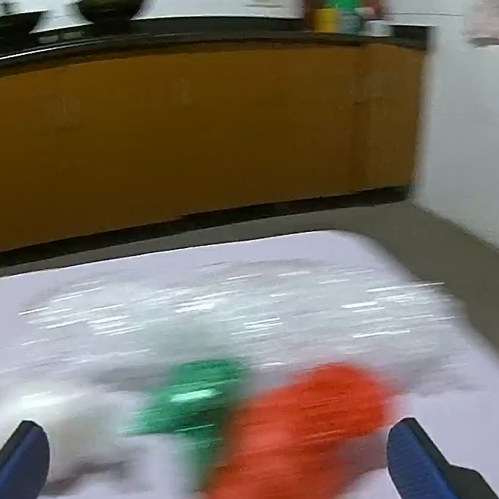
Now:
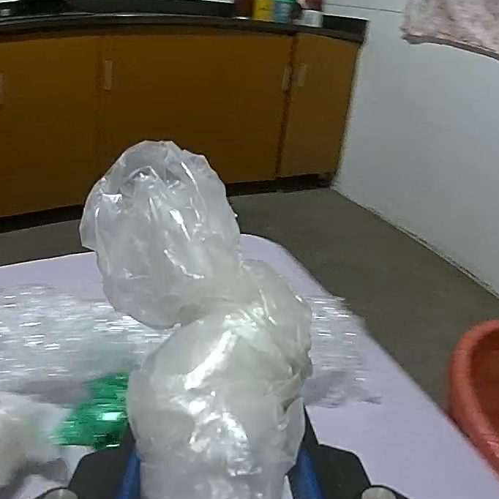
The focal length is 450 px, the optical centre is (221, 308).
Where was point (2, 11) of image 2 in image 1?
[71, 34]
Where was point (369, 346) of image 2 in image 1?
[464, 332]
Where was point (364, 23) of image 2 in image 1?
[427, 30]
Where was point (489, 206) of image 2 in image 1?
out of view
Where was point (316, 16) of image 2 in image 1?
[379, 26]
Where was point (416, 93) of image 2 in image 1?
[487, 97]
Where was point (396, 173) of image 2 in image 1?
[474, 180]
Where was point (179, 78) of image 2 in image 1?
[252, 93]
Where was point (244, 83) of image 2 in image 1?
[316, 96]
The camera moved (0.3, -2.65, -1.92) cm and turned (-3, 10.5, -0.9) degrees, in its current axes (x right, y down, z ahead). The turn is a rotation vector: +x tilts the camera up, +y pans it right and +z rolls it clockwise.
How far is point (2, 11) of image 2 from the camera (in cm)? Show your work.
Match in image 1: (71, 34)
Lens distortion: too large to triangulate
Depth by eye ≈ 117.8 cm
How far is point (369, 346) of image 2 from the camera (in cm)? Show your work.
Match in image 1: (464, 332)
Lens distortion: too large to triangulate
Depth by eye ≈ 37.5 cm
